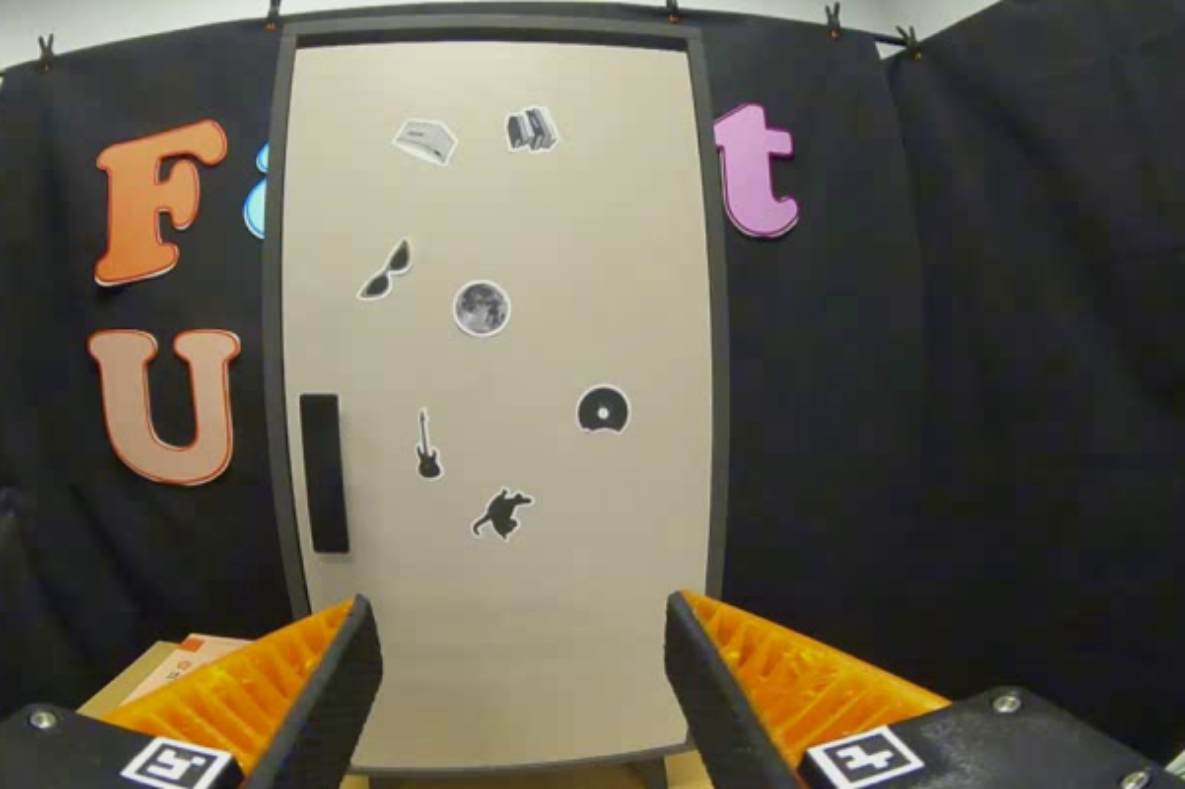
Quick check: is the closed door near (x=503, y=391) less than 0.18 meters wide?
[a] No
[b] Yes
[a] No
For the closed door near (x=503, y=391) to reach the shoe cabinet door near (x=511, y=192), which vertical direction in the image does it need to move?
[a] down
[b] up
[b] up
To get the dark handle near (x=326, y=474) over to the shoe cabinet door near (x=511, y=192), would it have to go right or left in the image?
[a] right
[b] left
[a] right
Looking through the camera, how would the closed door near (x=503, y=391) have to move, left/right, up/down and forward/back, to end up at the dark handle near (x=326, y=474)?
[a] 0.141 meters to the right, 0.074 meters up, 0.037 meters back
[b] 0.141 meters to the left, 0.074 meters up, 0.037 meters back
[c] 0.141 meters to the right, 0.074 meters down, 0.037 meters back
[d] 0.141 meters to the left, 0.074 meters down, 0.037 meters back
[d] 0.141 meters to the left, 0.074 meters down, 0.037 meters back
